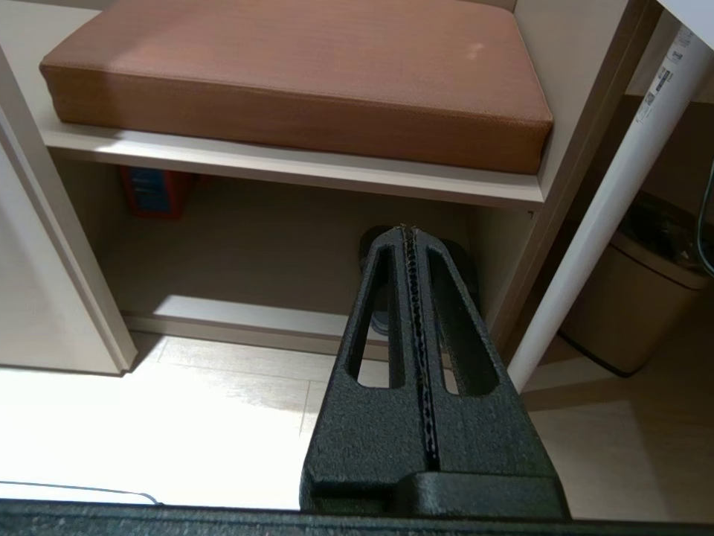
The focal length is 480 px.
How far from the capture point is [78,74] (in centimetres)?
62.7

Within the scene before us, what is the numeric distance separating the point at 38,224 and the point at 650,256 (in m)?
0.912

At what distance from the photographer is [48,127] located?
66.6 centimetres

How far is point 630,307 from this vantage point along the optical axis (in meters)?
0.847

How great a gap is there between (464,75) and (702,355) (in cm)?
79.8

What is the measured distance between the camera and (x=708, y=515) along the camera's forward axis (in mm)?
785

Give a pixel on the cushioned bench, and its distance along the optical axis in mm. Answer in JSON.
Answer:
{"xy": [298, 68], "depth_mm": 645}

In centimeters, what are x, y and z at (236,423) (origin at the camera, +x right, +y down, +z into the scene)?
(-20.9, 26.9, 82.7)

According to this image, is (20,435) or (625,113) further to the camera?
(20,435)

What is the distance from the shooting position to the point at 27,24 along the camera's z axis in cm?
87.7

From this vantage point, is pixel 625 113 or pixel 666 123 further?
pixel 625 113

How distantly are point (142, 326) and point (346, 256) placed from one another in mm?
425

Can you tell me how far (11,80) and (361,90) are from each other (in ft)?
1.311

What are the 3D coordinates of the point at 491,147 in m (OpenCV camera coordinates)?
(0.178, -0.160, 0.634)

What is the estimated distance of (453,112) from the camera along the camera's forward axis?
1.998 ft

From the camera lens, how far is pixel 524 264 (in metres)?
0.701

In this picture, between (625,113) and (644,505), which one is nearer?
(625,113)

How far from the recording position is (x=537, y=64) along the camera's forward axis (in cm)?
69.8
